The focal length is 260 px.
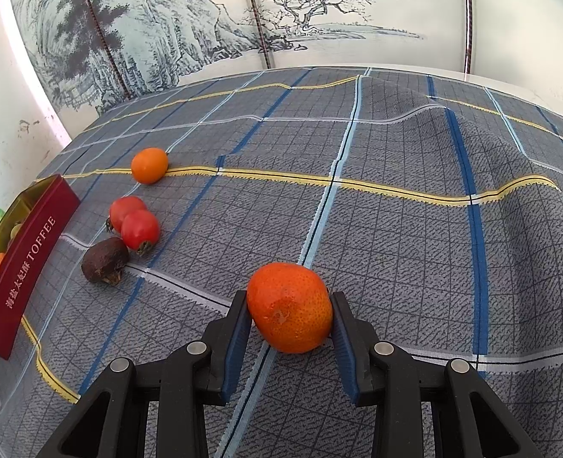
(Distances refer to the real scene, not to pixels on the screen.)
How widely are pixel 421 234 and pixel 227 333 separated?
0.123 metres

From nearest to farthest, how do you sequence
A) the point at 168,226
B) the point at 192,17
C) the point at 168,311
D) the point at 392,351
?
the point at 392,351
the point at 168,311
the point at 168,226
the point at 192,17

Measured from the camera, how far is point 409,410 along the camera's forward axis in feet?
0.155

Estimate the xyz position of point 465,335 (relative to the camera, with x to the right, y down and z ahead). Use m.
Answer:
(0.090, 0.053, 0.099)

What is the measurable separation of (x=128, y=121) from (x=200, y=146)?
13.07 inches

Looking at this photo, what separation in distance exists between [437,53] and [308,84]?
36.0cm

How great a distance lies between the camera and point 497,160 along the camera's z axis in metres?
0.139

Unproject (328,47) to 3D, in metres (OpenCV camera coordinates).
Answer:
(0.105, -0.423, 0.497)

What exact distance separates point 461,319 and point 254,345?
106mm

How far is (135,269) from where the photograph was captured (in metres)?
0.170

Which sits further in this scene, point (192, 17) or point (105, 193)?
point (192, 17)

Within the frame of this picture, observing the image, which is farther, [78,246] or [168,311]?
[78,246]

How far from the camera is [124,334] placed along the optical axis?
0.135 m

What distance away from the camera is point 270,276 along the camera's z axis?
104mm

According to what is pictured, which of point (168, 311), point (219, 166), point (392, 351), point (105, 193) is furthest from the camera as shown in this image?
point (105, 193)

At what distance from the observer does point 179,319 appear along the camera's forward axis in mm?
138

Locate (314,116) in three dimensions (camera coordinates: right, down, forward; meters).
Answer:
(0.036, -0.124, 0.268)

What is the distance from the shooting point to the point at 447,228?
141 mm

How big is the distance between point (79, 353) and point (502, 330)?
259 mm

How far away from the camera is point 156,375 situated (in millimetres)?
65

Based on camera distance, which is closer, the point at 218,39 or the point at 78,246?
the point at 78,246

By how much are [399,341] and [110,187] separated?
327mm

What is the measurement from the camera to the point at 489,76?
384 mm
